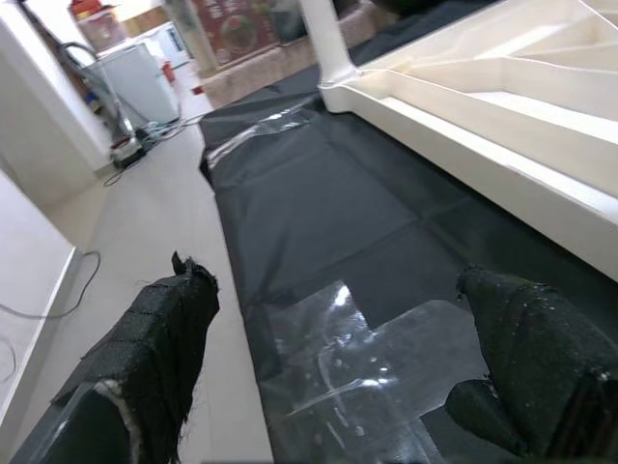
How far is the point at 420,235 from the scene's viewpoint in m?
0.28

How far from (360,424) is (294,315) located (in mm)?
90

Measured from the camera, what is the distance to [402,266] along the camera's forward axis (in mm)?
265

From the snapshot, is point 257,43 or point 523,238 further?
point 257,43

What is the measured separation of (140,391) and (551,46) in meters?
0.46

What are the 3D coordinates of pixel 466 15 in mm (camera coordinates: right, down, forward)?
(256, -358, 652)

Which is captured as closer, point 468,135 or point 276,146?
point 468,135

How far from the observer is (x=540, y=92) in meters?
0.35

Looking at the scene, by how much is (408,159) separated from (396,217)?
0.284 feet

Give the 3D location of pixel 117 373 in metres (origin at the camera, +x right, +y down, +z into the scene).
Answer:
(-0.031, 0.022, 0.062)

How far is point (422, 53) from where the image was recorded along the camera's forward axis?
501 mm

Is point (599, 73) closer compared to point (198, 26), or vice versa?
point (599, 73)

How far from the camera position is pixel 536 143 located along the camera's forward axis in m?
0.29

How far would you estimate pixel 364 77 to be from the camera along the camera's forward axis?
0.49m

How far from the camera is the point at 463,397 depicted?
89mm

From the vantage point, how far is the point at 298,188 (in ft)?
1.31

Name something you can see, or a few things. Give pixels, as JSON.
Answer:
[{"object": "clear plastic bag", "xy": [357, 368]}]

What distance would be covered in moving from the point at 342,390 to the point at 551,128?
8.85 inches
